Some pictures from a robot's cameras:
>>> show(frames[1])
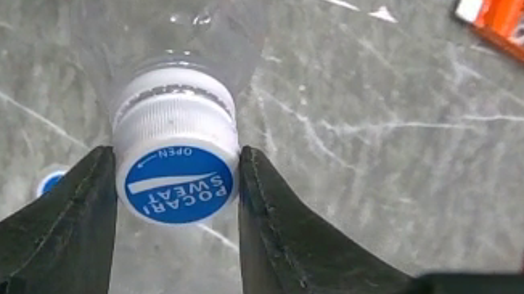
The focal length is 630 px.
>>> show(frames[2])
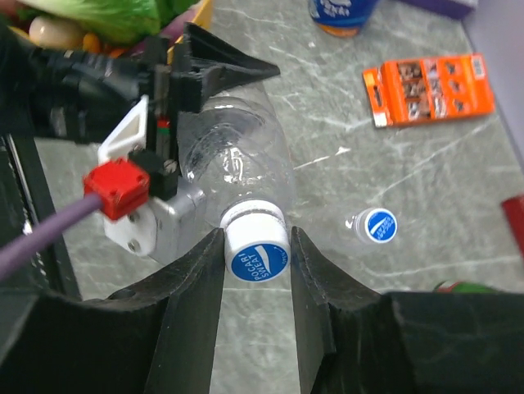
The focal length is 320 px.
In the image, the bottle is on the right.
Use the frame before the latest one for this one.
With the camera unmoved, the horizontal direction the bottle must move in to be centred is right.
